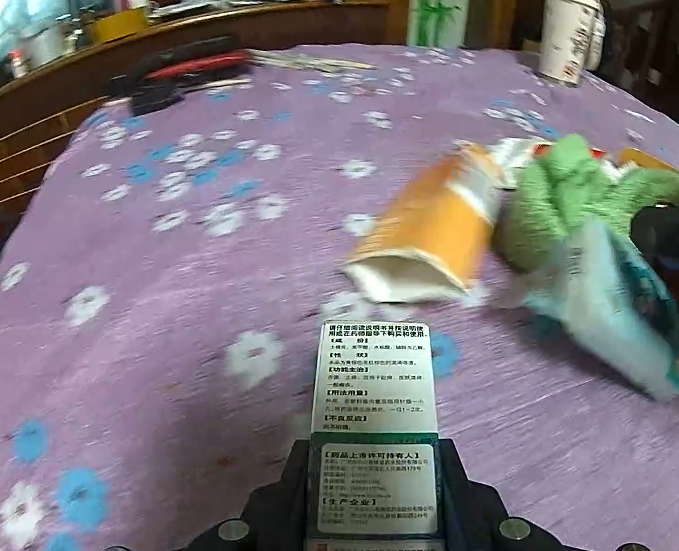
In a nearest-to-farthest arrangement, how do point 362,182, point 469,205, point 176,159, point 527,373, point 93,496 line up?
point 93,496 → point 527,373 → point 469,205 → point 362,182 → point 176,159

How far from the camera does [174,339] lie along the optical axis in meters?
0.173

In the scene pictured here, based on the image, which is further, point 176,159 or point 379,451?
point 176,159

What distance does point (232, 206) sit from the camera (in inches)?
9.89

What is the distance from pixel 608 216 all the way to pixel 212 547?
0.209m

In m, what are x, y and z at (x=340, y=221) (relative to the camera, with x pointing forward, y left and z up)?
(0.236, 0.000, 0.031)

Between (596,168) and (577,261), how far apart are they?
80 mm

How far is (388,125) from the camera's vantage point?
1.138 ft

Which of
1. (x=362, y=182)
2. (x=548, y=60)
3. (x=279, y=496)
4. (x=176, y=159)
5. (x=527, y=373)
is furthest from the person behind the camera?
(x=548, y=60)

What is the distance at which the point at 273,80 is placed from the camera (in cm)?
47.9

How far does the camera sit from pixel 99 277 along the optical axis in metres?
0.208

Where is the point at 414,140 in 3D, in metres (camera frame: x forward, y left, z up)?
(0.325, -0.060, 0.114)

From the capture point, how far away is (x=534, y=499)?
11.5 cm

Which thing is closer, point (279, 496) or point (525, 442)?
point (279, 496)

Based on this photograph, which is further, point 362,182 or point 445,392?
point 362,182

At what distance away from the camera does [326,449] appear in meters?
0.099

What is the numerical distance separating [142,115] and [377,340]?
437 millimetres

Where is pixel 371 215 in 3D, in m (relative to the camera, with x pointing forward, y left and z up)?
(0.241, -0.019, 0.035)

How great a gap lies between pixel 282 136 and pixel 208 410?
25.3 cm

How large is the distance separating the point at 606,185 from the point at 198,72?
19.23 inches

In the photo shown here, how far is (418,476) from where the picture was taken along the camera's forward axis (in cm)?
9.2

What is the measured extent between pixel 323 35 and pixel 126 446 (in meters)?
0.828

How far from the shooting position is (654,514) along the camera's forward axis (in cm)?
10.2
